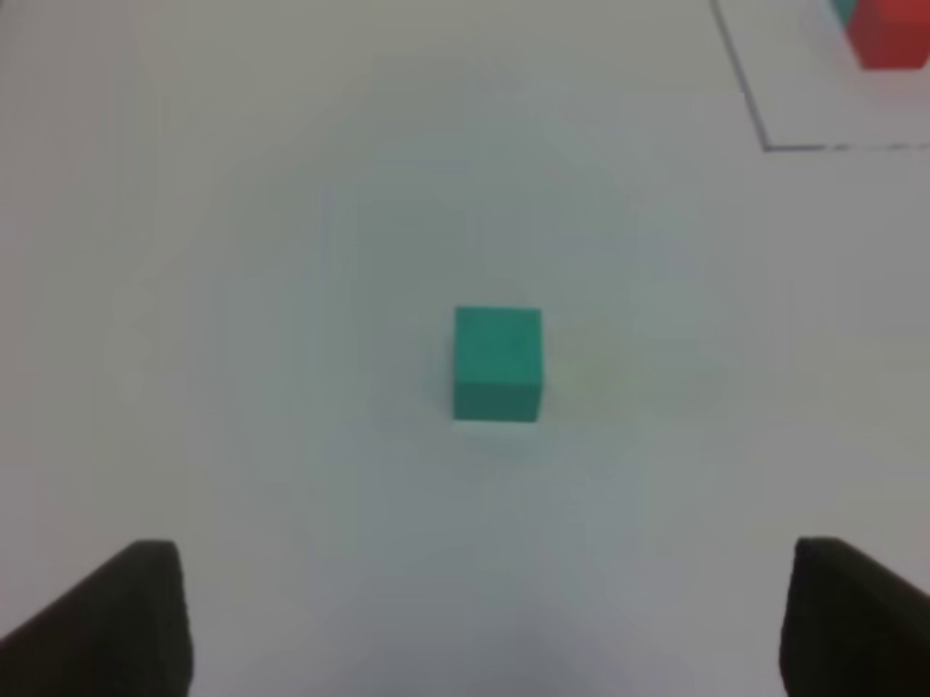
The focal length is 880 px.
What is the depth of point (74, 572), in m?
0.368
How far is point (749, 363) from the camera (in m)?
0.418
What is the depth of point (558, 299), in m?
0.439
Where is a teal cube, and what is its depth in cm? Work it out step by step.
Position in the image: (499, 340)
Opposite edges: (498, 308), (498, 420)
Size in pixels = 420 - 308 = 112 px
True size: about 5.1 cm
Depth = focal length * true size / size in pixels = 880 * 5.1 / 112 = 40.1 cm
